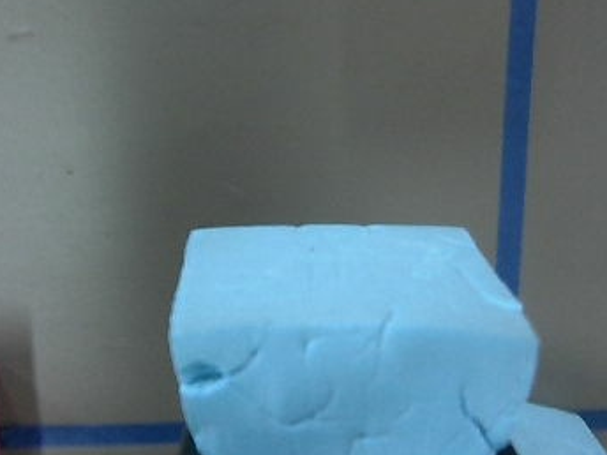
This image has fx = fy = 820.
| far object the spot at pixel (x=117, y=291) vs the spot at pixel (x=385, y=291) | The spot at pixel (x=117, y=291). |
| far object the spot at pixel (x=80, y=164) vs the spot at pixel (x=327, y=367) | The spot at pixel (x=80, y=164). |
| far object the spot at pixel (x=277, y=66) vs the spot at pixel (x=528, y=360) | The spot at pixel (x=277, y=66). |
